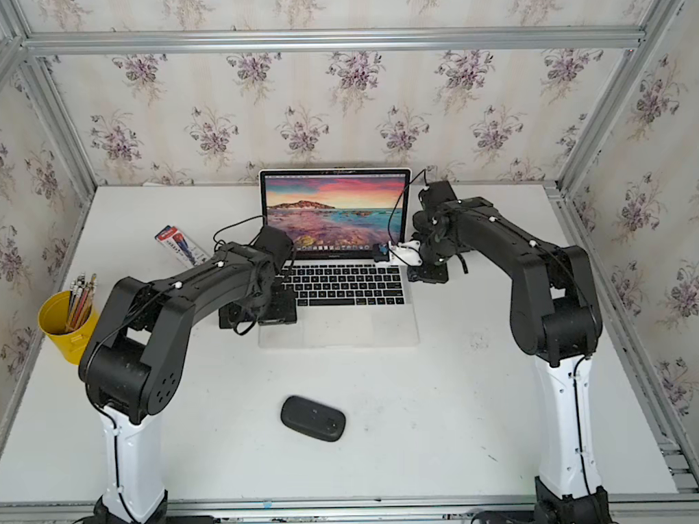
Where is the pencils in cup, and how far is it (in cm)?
(81, 296), 84.0 cm
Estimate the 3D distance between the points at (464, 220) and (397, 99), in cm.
43.1
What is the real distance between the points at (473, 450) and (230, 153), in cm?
81.1
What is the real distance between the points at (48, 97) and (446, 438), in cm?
101.3
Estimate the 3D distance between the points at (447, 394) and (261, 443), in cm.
33.9
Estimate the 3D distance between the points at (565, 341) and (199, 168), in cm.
90.1
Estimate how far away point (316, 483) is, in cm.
85.0
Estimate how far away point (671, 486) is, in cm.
80.2
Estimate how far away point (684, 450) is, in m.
0.880
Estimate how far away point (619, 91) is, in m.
1.051
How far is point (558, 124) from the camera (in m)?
1.157
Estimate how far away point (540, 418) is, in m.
0.664
